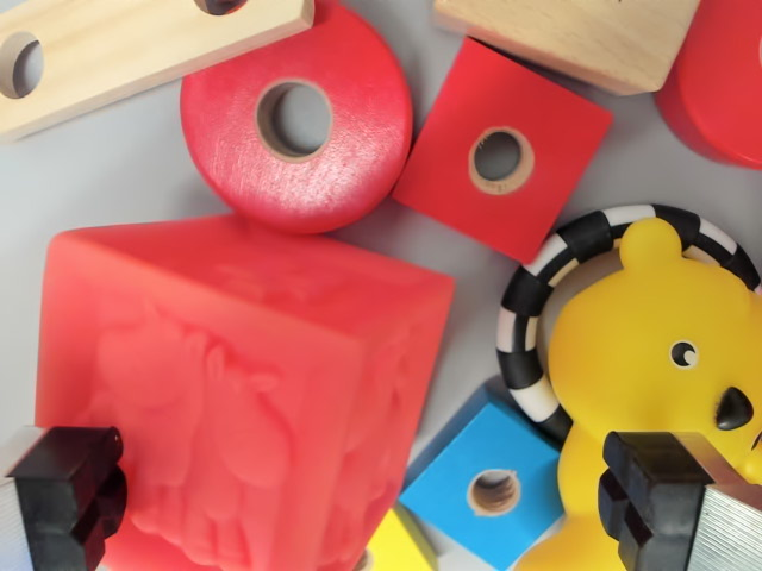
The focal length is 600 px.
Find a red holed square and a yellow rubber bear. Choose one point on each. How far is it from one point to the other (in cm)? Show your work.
Red holed square: pixel (493, 100), depth ≈ 12.5 cm
Yellow rubber bear: pixel (651, 344), depth ≈ 11.3 cm
Difference in the image plane ≈ 5.6 cm
Depth difference = 12.5 - 11.3 = 1.2 cm
Straight-line distance = √(difference in the image plane² + depth difference²) = √(5.6² + 1.2²) = 5.7 cm
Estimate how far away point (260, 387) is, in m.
0.089
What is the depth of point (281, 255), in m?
0.117
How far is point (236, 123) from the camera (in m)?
0.121
